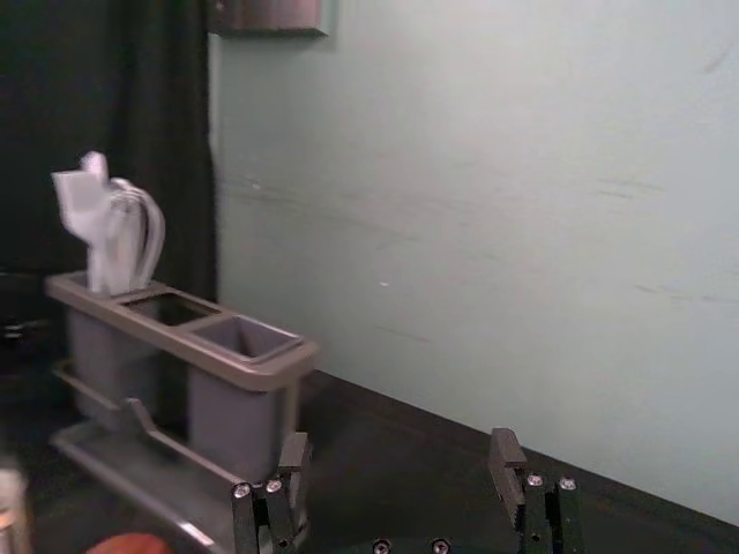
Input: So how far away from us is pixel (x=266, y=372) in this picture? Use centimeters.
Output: That's 26.5 cm.
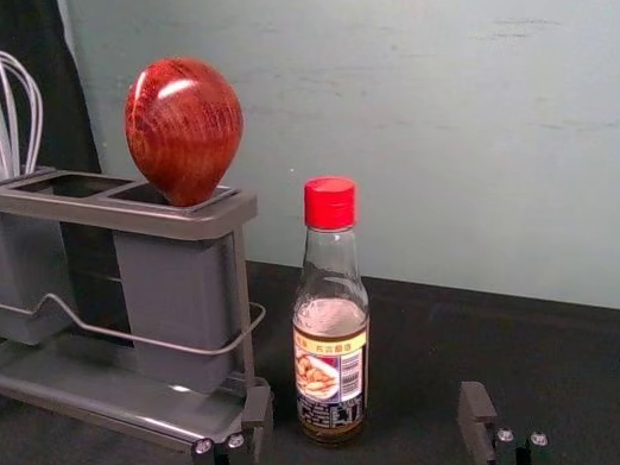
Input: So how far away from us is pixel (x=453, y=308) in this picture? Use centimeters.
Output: That's 46.5 cm.
